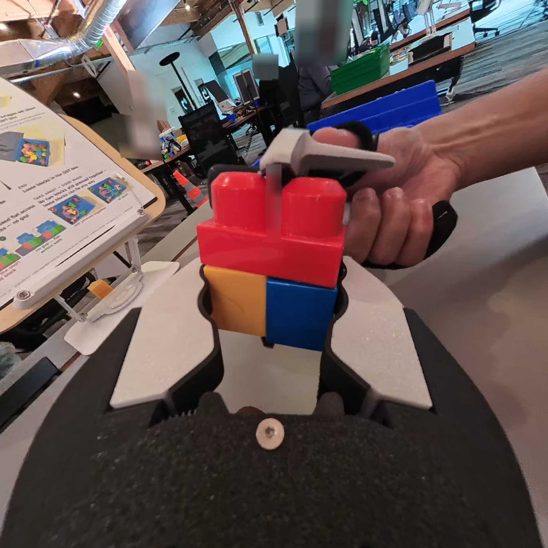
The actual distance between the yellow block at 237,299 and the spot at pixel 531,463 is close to 18cm.
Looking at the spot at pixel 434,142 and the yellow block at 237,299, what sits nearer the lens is the yellow block at 237,299.
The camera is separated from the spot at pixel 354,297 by 9cm.
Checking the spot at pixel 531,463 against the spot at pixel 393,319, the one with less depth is the spot at pixel 393,319.
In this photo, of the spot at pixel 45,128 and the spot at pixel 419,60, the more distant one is the spot at pixel 419,60.
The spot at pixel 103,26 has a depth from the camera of 379cm.
